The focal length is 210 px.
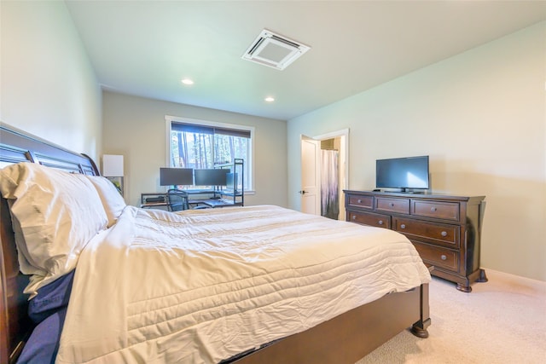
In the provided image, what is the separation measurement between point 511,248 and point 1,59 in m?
4.31

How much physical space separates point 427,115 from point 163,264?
11.6 ft

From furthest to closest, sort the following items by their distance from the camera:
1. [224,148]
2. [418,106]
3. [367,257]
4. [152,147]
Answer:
[224,148] → [152,147] → [418,106] → [367,257]

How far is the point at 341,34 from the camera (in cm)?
224

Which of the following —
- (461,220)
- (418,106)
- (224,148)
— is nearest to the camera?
(461,220)

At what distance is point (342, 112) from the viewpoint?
13.6ft

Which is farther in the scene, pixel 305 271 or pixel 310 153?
pixel 310 153

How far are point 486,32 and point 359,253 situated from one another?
2.85m

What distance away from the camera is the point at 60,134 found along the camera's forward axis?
1.84 metres

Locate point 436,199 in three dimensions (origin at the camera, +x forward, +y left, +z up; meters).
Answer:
(2.37, -1.81, -0.20)

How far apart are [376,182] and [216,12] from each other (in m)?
2.92

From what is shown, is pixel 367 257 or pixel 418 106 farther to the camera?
pixel 418 106

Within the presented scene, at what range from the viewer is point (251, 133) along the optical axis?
513 centimetres

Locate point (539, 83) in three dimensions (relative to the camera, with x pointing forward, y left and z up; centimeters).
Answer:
(211, -263, 98)

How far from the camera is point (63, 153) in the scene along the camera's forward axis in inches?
66.1

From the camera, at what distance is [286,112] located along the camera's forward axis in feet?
16.0

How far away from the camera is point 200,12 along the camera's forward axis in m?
1.96

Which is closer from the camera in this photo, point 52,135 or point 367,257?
point 367,257

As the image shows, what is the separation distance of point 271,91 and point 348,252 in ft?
10.6

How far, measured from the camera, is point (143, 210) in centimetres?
204

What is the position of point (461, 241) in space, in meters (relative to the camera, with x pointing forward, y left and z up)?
(2.18, -1.93, -0.61)

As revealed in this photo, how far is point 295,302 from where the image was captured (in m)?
0.94

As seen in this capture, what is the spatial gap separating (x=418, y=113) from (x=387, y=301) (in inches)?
110
